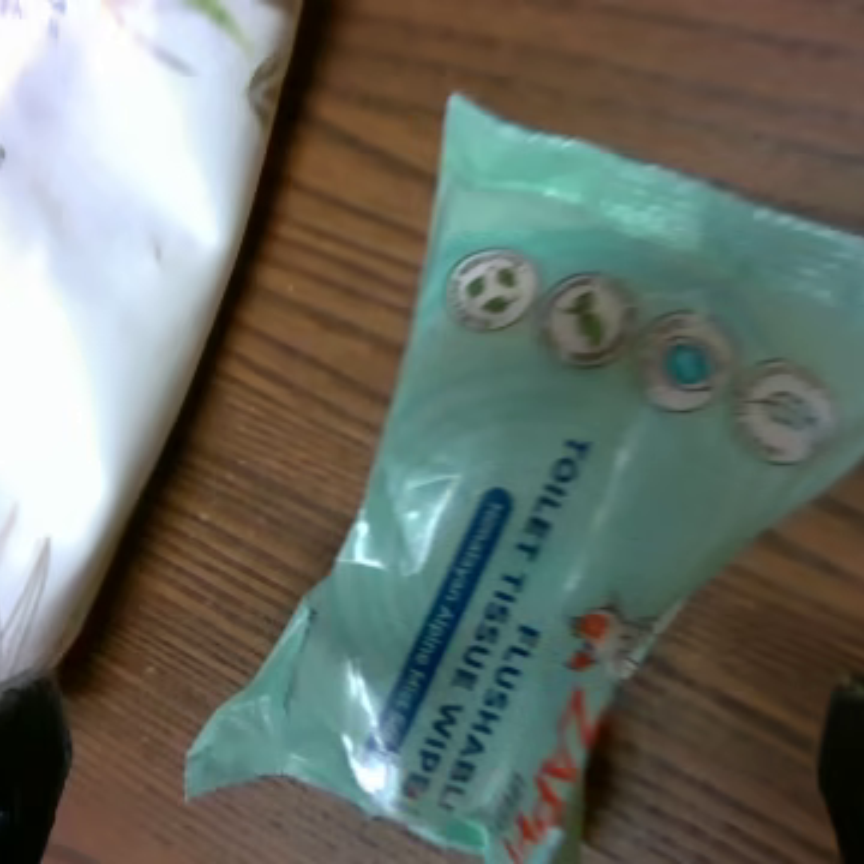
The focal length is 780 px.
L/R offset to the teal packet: Right by 33 mm.
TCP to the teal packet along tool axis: 32 mm.
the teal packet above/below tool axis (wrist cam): Up by 37 mm.
